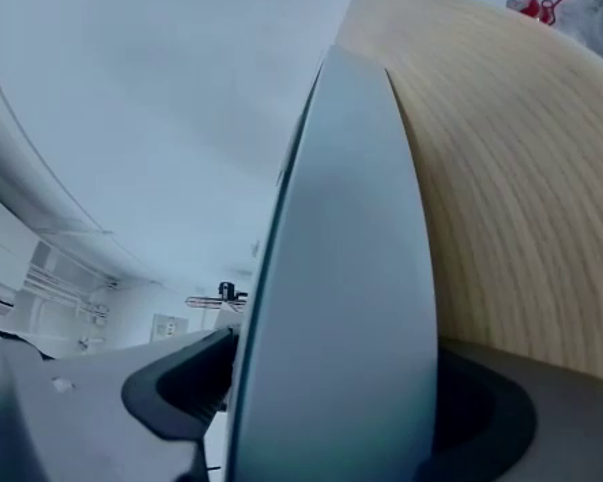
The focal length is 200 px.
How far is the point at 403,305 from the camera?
8.0 centimetres

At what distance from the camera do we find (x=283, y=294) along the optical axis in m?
0.075

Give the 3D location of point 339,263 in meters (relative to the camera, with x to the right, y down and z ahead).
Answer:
(0.016, 0.009, 0.083)

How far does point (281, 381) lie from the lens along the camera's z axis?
0.206ft

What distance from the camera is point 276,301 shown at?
73 mm

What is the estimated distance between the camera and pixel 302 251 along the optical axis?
0.083 metres

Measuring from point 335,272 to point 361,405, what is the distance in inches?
2.01

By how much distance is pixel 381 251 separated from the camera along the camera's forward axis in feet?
0.295

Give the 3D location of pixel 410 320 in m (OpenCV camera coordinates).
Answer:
(0.046, 0.034, 0.078)

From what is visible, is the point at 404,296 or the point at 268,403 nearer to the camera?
the point at 268,403

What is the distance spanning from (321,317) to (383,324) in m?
0.026

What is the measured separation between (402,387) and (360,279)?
1.84 inches

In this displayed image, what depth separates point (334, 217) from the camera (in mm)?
92

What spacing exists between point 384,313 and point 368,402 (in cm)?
3.5

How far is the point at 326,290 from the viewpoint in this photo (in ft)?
0.255

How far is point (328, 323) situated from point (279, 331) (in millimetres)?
18

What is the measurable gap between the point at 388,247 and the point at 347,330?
4.3 centimetres

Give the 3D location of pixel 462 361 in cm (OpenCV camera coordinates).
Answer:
(6.2, 4.9, 6.1)

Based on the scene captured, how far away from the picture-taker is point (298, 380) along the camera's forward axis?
64 mm
